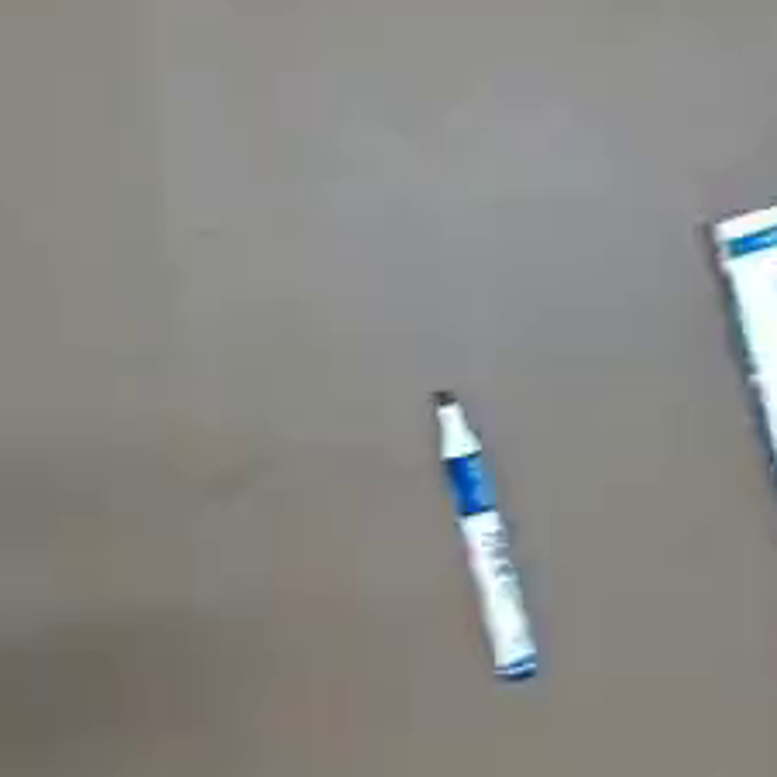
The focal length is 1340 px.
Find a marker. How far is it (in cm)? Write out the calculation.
Pixel: (503, 620)
Edge pixels: (452, 397), (519, 678)
Span in the image = sqrt((519 - 452)^2 + (678 - 397)^2) = 289 px
Real span: about 13.5 cm
Distance from the camera = focal length * real span / span in the image = 1340 * 13.5 / 289 = 62.6 cm
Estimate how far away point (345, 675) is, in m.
0.610
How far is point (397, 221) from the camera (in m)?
0.608
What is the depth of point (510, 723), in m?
0.620
